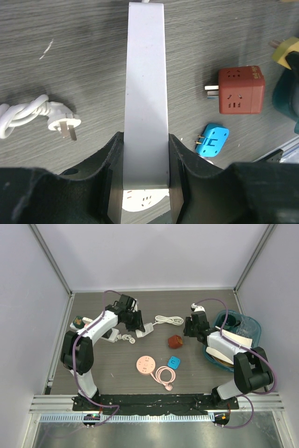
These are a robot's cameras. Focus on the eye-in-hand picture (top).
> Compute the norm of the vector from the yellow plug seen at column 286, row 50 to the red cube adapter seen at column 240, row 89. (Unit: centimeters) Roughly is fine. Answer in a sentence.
Between the yellow plug seen at column 286, row 50 and the red cube adapter seen at column 240, row 89, the distance is 8 cm.
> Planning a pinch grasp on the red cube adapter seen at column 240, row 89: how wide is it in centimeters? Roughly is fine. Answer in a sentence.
From the image, the width of the red cube adapter seen at column 240, row 89 is estimated at 9 cm.
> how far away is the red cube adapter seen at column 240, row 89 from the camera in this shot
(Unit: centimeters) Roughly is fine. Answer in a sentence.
The camera sees the red cube adapter seen at column 240, row 89 at a depth of 25 cm.
